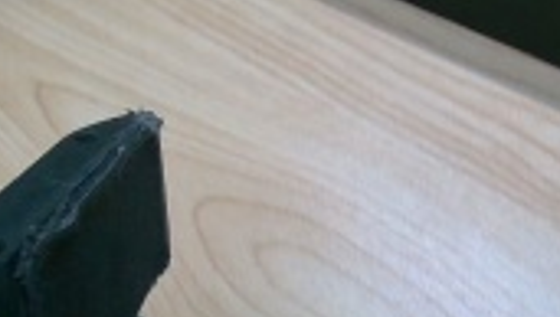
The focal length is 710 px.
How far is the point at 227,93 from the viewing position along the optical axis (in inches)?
8.10

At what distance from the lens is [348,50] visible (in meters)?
0.209

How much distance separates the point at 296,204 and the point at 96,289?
0.313ft

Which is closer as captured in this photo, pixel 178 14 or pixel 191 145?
pixel 191 145

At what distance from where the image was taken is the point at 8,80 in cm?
22.7

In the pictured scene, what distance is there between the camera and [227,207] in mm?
176

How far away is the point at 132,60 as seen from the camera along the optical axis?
224 millimetres

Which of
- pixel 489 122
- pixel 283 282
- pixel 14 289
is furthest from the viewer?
pixel 489 122

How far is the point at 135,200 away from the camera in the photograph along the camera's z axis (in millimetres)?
90

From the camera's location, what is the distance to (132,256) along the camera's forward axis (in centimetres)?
8.9

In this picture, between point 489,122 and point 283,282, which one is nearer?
point 283,282

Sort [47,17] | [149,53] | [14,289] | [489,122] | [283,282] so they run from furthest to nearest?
[47,17] → [149,53] → [489,122] → [283,282] → [14,289]

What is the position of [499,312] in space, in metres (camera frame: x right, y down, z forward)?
(0.045, 0.032, 0.143)

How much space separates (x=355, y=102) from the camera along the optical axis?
194 millimetres

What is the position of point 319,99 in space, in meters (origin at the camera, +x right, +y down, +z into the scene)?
(0.011, -0.016, 0.197)

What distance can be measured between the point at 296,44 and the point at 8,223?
0.499ft

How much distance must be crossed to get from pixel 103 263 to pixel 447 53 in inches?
5.63

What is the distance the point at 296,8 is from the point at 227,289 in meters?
0.104

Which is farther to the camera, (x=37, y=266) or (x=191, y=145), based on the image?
(x=191, y=145)

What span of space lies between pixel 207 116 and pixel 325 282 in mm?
66

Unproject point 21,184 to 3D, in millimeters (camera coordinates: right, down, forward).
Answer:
(-27, 3, 81)

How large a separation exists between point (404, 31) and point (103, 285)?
151mm

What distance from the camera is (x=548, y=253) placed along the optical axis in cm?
15.0
